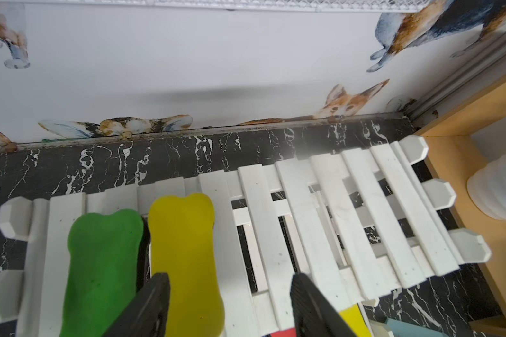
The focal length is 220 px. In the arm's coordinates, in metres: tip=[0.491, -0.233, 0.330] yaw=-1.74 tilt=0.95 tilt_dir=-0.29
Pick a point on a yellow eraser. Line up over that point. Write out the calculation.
Yellow eraser: at (185, 267)
Where the gripper would land: (221, 283)
Gap right in the picture ~ -0.022 m
Gap up in the picture ~ 0.007 m
Picture right, in the arm's axes = (cos(yaw), sin(yaw)) = (cos(-1.74), sin(-1.74)) = (-0.168, -0.986)
Picture up, in the arm's axes = (-sin(yaw), cos(yaw)) = (0.986, -0.168)
Move = gap right * picture right + gap up * picture up = -0.022 * (-0.168, -0.986) + 0.007 * (0.986, -0.168) = (0.011, 0.021) m
Goal = tip + move = (0.491, -0.233) + (0.011, 0.021) = (0.502, -0.212) m
Length of the move = sqrt(0.011**2 + 0.021**2) = 0.024 m
Lined up to begin with (within 0.02 m)? 0.024 >= 0.02, so no
